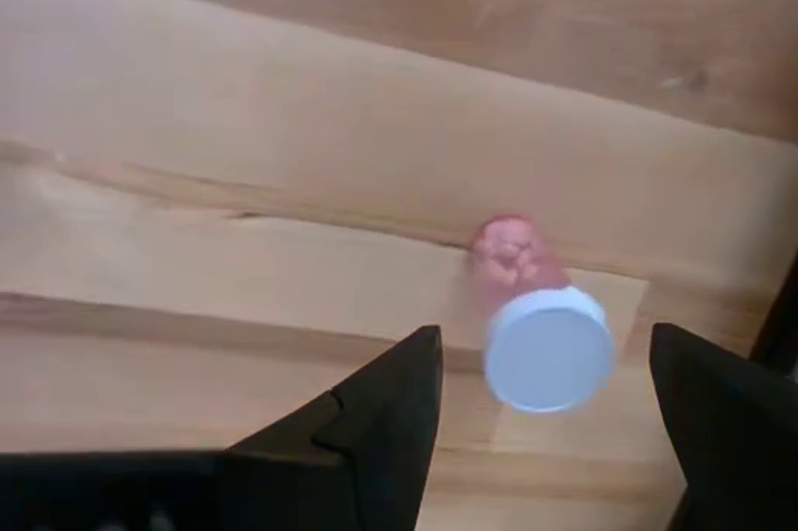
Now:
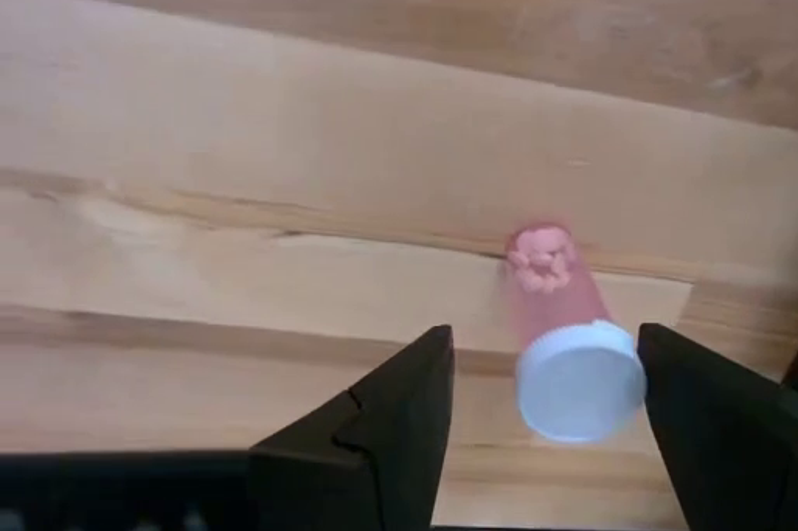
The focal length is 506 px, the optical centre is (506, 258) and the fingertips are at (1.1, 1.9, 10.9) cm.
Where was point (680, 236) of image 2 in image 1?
[637, 232]
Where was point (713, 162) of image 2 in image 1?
[666, 160]
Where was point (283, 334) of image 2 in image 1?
[231, 323]
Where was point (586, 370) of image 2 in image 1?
[554, 332]
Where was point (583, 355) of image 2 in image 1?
[544, 314]
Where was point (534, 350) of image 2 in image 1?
[501, 314]
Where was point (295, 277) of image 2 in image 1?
[250, 261]
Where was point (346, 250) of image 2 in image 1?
[306, 235]
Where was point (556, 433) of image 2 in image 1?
[525, 404]
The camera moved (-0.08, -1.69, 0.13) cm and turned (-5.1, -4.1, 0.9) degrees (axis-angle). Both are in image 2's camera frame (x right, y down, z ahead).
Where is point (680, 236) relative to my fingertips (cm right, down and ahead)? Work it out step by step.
Same point in image 1: (637, 232)
Lens distortion: small
Corrected for the turn = (637, 232) rotated by (5.1, 4.1, -0.9) degrees = (677, 183)
Disparity in y = 183 - 236 = -53 px
Pixels from centre = 183 - 258 = -75 px
Depth = (focal length * move down - pixels from centre * move ahead) / disparity = (506 * (-1.69) - (-75) * 0.13) / (-53) = (-855.14 - (-9.75)) / (-53) = -845.39 / (-53) = 16.0 cm
Right of the camera = (x - centre x) * depth / focal length = (680 - 506) * 16.0 / 506 = 5.5 cm
Down from the camera = (y - centre y) * depth / focal length = (236 - 258) * 16.0 / 506 = -0.7 cm
From the fingertips = (right, down, depth) - fingertips = (5.5, -0.7, 16.0) - (1.1, 1.9, 10.9) = (4.4, -2.6, 5.1) cm
Between the fingers? no
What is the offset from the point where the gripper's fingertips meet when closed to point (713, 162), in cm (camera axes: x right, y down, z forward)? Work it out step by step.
Same point in image 1: (666, 160)
Lens distortion: small
Corrected for the turn = (666, 160) rotated by (5.1, 4.1, -0.9) degrees = (709, 106)
Disparity in y = 106 - 162 = -56 px
Pixels from centre = 106 - 258 = -152 px
Depth = (focal length * move down - pixels from centre * move ahead) / disparity = (506 * (-1.69) - (-152) * 0.13) / (-56) = (-855.14 - (-19.76)) / (-56) = -835.38 / (-56) = 14.9 cm
Right of the camera = (x - centre x) * depth / focal length = (713 - 506) * 14.9 / 506 = 6.1 cm
Down from the camera = (y - centre y) * depth / focal length = (162 - 258) * 14.9 / 506 = -2.8 cm
From the fingertips = (right, down, depth) - fingertips = (6.1, -2.8, 14.9) - (1.1, 1.9, 10.9) = (5.0, -4.7, 4.0) cm
Between the fingers? no
